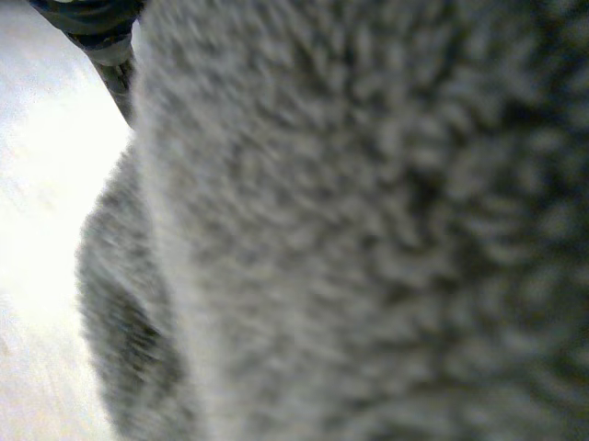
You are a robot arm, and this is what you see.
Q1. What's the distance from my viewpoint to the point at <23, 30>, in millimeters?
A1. 911 mm

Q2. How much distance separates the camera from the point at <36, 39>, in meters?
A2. 0.902 m

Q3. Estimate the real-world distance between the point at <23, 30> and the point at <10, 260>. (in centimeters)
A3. 66.8 cm

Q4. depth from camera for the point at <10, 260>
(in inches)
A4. 23.7 in

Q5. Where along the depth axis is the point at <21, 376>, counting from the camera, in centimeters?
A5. 51.5 cm

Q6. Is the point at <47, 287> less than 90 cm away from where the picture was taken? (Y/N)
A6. Y

